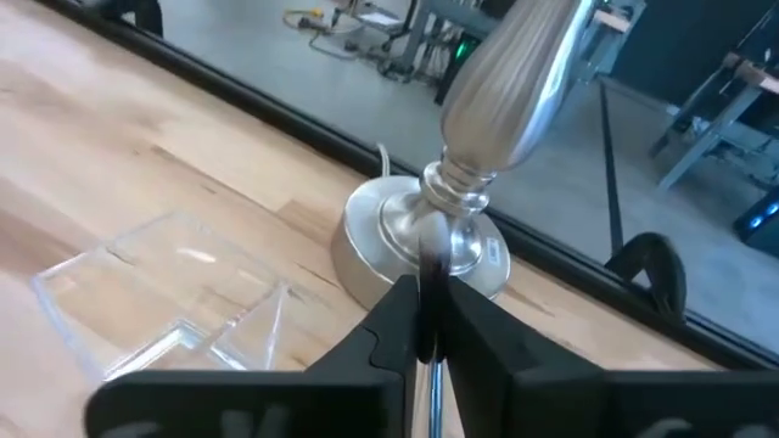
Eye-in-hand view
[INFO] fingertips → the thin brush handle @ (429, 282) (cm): 1.2
